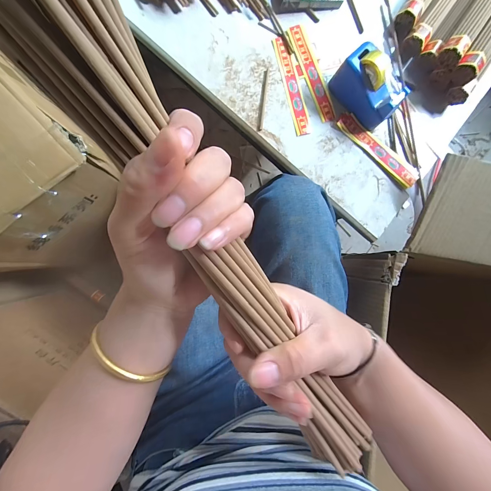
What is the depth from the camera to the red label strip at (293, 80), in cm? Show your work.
Edges: (279, 37), (305, 135)
Physical span across the line of sight ≈ 15.4 cm
Span in pixels = √((305 - 279)² + (135 - 37)²) = 101 px
Focal length ≈ 250 px
Depth = focal length · physical span / span in pixels = 250 · 15.4 / 101 = 38.1 cm
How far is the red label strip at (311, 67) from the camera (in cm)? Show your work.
Edges: (293, 26), (331, 121)
Physical span across the line of sight ≈ 15.7 cm
Span in pixels = √((331 - 293)² + (121 - 26)²) = 102 px
Depth = focal length · physical span / span in pixels = 250 · 15.7 / 102 = 38.5 cm
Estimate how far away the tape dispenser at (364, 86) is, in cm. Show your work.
Edges: (344, 60), (395, 111)
Physical span across the line of sight ≈ 10.3 cm
Span in pixels = √((395 - 344)² + (111 - 60)²) = 72 px
Depth = focal length · physical span / span in pixels = 250 · 10.3 / 72 = 35.8 cm
